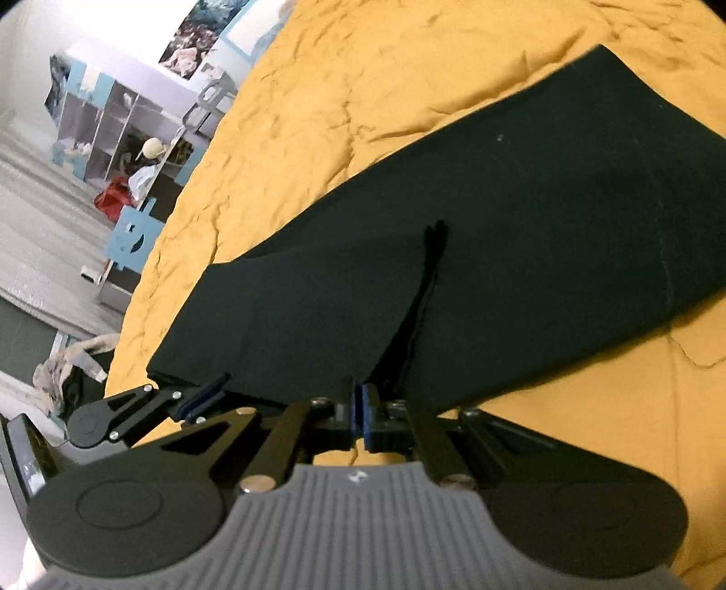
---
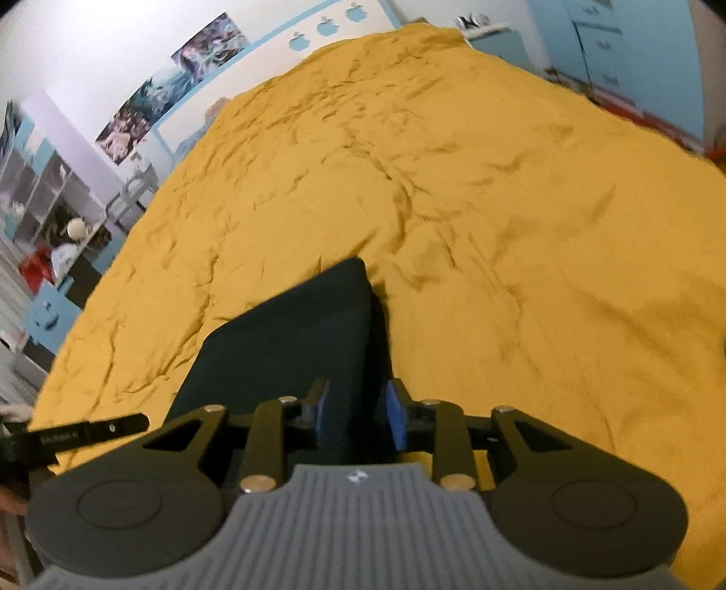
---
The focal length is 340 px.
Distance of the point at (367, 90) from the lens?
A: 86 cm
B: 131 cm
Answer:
A: 86 cm
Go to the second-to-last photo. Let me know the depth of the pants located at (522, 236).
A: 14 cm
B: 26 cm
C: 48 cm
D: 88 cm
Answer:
A: 14 cm
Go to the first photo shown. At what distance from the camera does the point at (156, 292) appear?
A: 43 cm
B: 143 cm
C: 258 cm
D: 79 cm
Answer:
D: 79 cm
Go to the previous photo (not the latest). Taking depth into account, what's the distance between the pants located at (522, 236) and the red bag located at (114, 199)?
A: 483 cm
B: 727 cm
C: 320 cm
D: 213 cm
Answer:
C: 320 cm
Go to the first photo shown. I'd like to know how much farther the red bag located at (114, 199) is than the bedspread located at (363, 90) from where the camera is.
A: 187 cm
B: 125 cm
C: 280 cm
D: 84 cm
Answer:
A: 187 cm
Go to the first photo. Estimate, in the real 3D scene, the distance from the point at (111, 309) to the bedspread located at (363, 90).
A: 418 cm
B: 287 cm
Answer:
B: 287 cm
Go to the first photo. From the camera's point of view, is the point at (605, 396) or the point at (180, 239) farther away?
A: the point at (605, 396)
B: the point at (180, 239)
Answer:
B: the point at (180, 239)
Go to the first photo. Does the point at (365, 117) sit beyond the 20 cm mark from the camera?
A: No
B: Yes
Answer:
B: Yes
